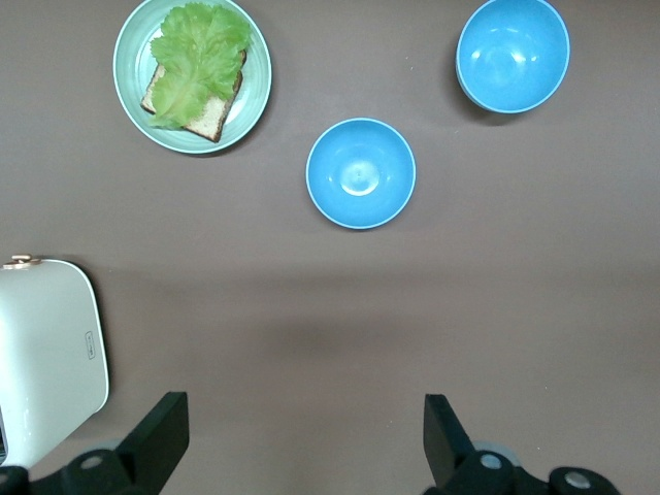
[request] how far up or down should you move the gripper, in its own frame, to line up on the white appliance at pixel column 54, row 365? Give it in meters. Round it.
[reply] 0.10 m down
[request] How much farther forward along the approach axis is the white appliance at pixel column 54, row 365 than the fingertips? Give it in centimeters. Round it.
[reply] Around 29 cm
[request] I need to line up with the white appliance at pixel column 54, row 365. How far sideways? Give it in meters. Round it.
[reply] 0.32 m left
